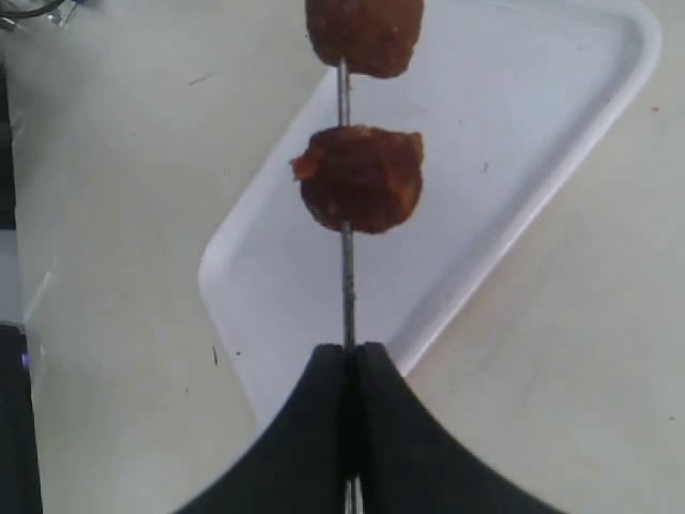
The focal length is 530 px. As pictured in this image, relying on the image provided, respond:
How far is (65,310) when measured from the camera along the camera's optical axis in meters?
0.54

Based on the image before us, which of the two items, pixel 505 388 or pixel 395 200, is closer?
pixel 395 200

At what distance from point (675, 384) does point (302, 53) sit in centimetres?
32.9

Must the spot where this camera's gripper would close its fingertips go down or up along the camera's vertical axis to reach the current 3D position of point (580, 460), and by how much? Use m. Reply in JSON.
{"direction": "down", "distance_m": 0.042}

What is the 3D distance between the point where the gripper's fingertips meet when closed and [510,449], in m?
0.11

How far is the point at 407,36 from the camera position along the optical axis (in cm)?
10.8

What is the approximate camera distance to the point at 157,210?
478mm

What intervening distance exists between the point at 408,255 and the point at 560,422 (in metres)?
0.10

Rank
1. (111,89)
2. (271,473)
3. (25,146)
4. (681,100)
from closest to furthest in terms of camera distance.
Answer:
(271,473)
(681,100)
(111,89)
(25,146)

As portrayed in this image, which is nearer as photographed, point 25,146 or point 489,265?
point 489,265

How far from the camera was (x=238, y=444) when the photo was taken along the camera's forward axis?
11.69 inches

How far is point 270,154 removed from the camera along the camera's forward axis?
365 mm

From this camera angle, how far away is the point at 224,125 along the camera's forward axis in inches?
17.67

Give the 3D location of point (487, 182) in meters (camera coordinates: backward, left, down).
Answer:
(-0.244, -0.068, -0.025)

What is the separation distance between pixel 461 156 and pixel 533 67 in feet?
0.17

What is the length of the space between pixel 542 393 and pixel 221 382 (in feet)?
0.66

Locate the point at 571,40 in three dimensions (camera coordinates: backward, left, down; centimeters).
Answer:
(-24.1, -10.4, -8.9)

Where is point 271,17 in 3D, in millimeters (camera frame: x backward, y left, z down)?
(-459, 60, -189)

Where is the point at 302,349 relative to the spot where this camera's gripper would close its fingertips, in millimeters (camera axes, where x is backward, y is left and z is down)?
(-167, 22, 28)

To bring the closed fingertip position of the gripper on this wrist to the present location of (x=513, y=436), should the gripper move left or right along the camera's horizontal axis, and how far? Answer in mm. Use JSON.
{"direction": "right", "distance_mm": 63}

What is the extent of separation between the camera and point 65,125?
2.625ft

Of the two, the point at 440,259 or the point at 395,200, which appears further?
the point at 440,259

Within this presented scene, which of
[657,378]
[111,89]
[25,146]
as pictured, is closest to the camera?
[657,378]

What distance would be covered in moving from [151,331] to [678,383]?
348 millimetres

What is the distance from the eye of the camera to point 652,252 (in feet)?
0.62

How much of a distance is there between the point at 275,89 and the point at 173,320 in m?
0.19

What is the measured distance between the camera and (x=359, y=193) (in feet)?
0.33
